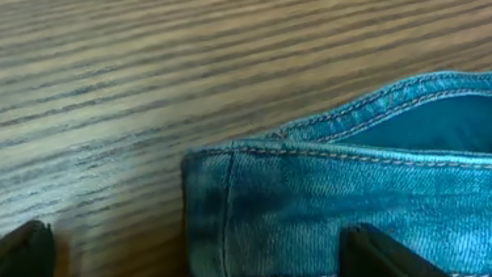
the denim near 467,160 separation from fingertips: 2.6 in.
